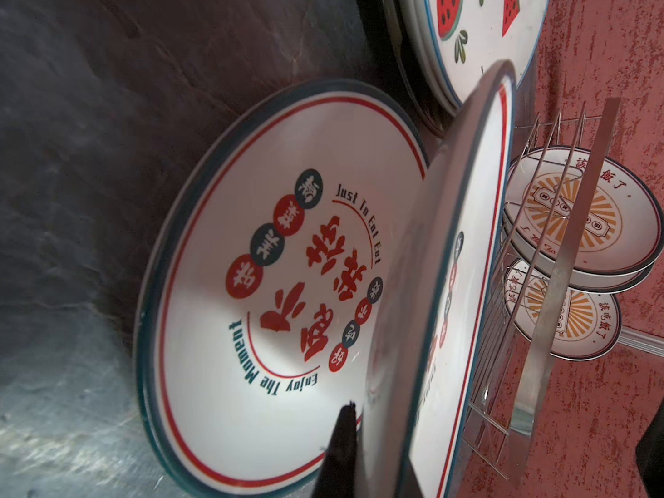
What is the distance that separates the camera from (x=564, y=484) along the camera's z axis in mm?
638

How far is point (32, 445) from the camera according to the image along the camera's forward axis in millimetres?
103

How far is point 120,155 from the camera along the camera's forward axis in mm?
102

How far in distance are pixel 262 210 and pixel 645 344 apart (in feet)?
3.385

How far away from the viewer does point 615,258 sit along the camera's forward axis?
29.8 centimetres

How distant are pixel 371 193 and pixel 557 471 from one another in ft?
2.832

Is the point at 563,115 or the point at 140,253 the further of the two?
the point at 563,115

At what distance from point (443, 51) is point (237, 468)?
0.751 feet

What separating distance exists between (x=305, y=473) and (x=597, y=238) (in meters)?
0.371

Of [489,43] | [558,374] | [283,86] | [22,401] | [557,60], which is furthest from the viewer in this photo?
[558,374]

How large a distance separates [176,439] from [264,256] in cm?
7.0

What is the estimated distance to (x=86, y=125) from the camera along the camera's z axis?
9.5 cm

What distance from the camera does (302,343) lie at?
16.3 centimetres

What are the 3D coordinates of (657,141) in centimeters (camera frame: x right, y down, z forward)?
(50.4, -15.6, 41.7)

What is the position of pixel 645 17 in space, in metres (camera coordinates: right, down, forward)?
(0.400, -0.276, 0.344)

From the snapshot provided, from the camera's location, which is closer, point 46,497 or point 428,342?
point 428,342

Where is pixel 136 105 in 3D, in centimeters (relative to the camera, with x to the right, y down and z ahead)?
(-6.0, -4.2, 10.2)

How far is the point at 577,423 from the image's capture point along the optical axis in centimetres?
68.5

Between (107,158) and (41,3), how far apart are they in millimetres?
36

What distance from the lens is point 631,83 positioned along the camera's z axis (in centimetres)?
39.4

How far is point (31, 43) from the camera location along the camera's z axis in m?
0.084

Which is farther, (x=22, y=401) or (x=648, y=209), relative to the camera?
(x=648, y=209)

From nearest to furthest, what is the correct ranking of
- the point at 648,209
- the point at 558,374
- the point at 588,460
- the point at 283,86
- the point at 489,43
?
the point at 283,86
the point at 489,43
the point at 648,209
the point at 588,460
the point at 558,374
